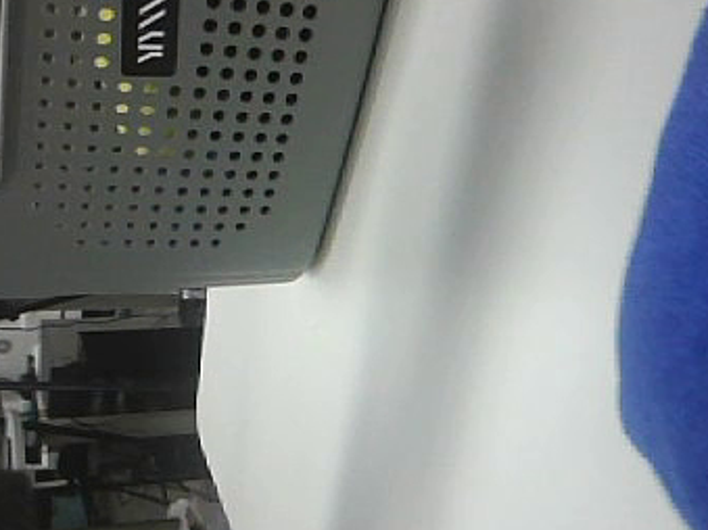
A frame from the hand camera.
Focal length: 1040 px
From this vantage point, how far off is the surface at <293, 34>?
Maybe 376 millimetres.
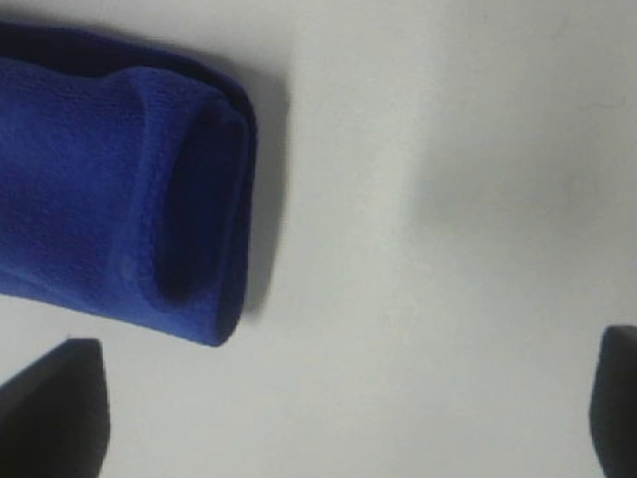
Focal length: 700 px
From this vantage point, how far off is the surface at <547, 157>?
Maybe 182 millimetres.
